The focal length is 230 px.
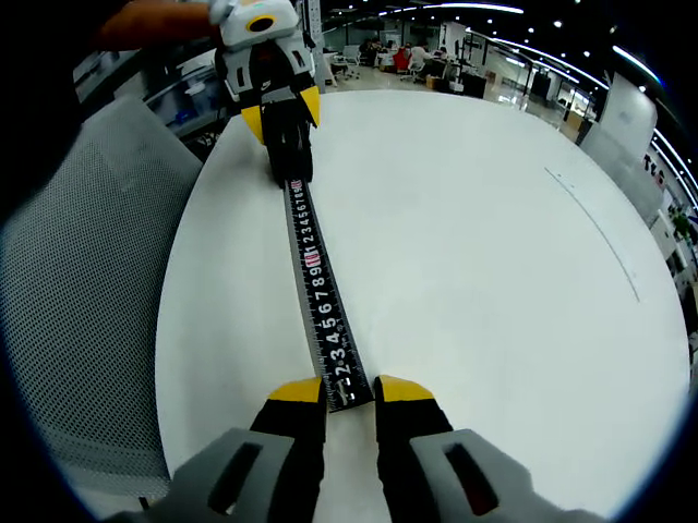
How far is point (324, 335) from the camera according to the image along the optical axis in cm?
13.0

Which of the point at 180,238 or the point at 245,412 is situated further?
the point at 180,238

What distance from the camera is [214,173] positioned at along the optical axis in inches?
10.61

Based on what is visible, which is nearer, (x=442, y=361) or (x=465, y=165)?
(x=442, y=361)

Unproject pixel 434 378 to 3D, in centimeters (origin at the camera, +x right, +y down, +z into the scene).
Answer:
(5.1, 6.8, 12.5)

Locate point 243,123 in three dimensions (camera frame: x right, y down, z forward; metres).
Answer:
(-0.238, -0.320, 0.390)

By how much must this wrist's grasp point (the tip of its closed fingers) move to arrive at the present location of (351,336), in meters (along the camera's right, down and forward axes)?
(-0.004, -0.023, 0.005)

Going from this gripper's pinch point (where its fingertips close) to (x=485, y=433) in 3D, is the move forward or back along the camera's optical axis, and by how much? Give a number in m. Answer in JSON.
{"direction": "back", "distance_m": 0.025}

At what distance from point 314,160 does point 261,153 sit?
98mm

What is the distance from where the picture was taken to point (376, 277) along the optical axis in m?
0.167

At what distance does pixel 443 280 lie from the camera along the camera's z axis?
0.164 m

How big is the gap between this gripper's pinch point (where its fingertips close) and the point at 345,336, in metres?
0.025

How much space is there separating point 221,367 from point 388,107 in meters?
0.511

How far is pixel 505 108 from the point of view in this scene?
20.73 inches

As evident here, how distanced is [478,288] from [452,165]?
18.0 centimetres

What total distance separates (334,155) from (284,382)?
258mm

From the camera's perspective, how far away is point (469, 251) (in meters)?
0.178

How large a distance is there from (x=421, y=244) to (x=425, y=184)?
8.8 cm

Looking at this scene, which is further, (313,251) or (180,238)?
(180,238)

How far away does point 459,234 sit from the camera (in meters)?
0.188

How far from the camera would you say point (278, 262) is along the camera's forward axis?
17.7cm

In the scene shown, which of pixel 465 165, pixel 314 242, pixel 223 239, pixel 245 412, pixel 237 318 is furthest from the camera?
pixel 465 165

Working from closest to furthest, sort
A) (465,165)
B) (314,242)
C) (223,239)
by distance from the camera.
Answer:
(314,242)
(223,239)
(465,165)

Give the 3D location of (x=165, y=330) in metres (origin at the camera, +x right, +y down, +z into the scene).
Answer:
(-0.159, 0.052, 0.143)

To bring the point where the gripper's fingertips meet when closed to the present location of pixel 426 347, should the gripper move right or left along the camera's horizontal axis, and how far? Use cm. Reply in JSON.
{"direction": "right", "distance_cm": 4.4}

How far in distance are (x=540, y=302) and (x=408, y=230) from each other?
0.447 ft

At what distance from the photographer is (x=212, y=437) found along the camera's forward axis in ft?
0.332
